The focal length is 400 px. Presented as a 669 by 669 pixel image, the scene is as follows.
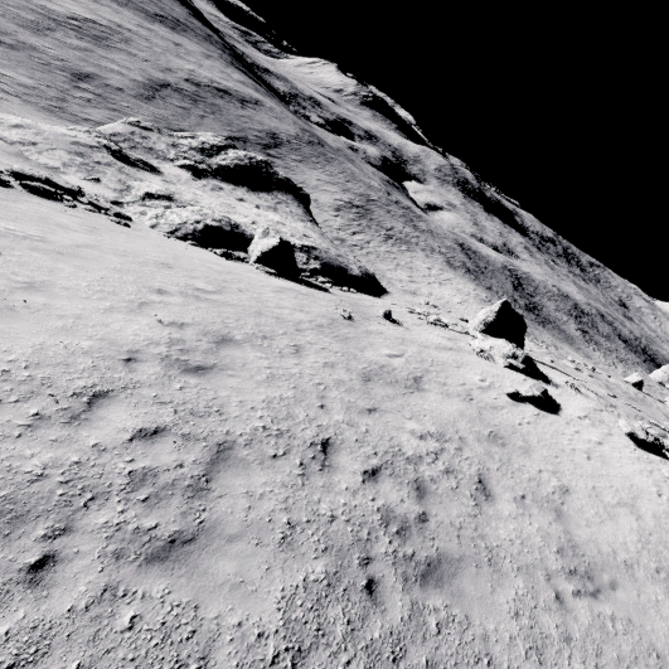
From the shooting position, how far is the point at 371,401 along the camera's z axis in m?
10.6

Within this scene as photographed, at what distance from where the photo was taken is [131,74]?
60.6 m

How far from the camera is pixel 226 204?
30708 mm

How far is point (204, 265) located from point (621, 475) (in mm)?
16181

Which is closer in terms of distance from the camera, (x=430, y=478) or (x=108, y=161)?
(x=430, y=478)

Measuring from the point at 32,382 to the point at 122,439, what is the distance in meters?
1.70

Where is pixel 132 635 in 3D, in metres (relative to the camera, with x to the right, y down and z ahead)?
(-2.07, 3.10, 4.09)

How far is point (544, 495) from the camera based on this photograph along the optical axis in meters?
9.98

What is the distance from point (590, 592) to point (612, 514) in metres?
3.52

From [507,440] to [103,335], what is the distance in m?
10.9

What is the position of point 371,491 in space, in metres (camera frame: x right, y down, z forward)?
(0.69, 2.97, 7.47)

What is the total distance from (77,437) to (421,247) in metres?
65.4

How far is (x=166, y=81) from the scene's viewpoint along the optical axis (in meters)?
67.2

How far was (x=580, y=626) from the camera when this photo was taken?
688 centimetres

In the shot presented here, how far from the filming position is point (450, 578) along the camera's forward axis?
655cm

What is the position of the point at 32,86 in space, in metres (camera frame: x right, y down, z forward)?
(-27.84, -22.83, 38.75)

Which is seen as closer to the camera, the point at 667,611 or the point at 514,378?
the point at 667,611

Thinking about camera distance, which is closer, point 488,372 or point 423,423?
point 423,423

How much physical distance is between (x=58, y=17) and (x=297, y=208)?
2287 inches

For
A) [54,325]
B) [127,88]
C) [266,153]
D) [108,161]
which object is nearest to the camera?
[54,325]

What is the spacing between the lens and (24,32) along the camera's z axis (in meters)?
51.6

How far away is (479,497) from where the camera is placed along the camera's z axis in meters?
8.86

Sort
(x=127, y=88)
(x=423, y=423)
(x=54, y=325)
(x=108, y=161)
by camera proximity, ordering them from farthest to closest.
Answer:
(x=127, y=88) → (x=108, y=161) → (x=423, y=423) → (x=54, y=325)
